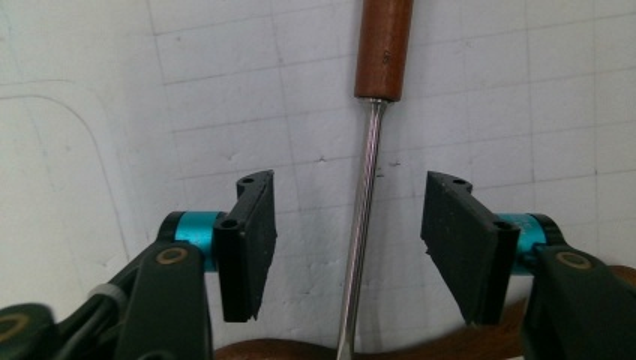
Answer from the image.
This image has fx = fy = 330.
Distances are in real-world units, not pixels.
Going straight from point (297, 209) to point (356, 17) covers 79 mm.
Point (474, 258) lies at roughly 71 mm from the camera.
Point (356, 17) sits 123 mm from the camera.
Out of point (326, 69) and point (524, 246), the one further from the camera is point (326, 69).
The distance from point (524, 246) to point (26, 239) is 190 mm.
